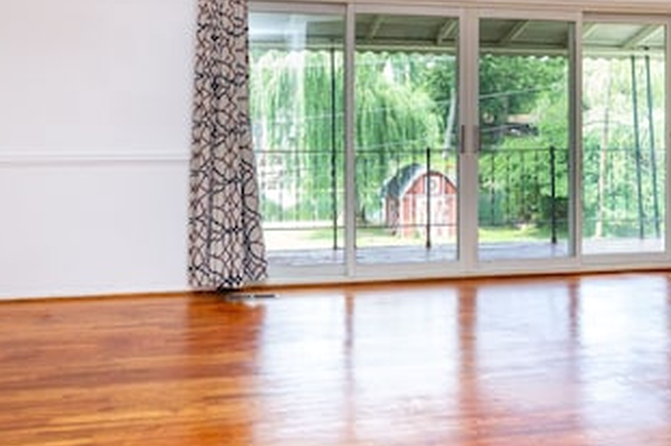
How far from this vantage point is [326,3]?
14.2ft

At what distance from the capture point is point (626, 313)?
3.98m

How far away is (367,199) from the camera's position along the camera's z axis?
4.63 meters

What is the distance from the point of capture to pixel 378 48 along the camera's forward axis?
4.47 meters

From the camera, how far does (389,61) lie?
14.8 ft

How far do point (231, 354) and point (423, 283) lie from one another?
180 cm

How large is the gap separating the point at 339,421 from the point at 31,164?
268 cm

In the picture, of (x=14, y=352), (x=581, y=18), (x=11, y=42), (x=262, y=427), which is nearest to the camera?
(x=262, y=427)

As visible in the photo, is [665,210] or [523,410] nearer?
[523,410]

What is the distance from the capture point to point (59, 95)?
159 inches

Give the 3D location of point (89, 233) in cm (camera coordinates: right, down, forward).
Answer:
(-159, 5, 418)

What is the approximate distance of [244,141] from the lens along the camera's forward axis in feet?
13.6

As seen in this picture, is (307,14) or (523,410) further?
(307,14)

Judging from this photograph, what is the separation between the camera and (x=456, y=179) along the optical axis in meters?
4.69

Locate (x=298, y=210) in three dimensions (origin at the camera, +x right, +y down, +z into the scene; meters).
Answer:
(-0.26, -0.11, 4.57)

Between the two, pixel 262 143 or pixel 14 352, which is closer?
pixel 14 352

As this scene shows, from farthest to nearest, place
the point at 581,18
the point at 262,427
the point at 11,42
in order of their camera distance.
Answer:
1. the point at 581,18
2. the point at 11,42
3. the point at 262,427

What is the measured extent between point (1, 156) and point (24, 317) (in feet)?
3.34

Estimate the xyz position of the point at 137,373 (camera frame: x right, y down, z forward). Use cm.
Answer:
(-90, 66, 301)

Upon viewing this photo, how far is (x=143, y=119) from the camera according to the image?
4160 mm

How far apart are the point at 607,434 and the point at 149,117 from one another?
312cm

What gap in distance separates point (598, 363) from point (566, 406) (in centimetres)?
56

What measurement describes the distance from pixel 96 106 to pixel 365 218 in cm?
198
